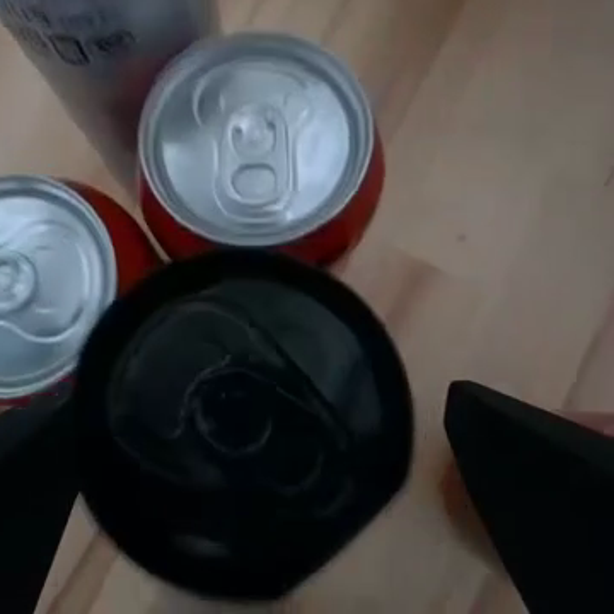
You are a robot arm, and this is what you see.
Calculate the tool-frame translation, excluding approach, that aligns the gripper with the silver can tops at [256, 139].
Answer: 0.3 cm to the left, 5.0 cm up
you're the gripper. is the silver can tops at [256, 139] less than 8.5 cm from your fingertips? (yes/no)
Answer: yes
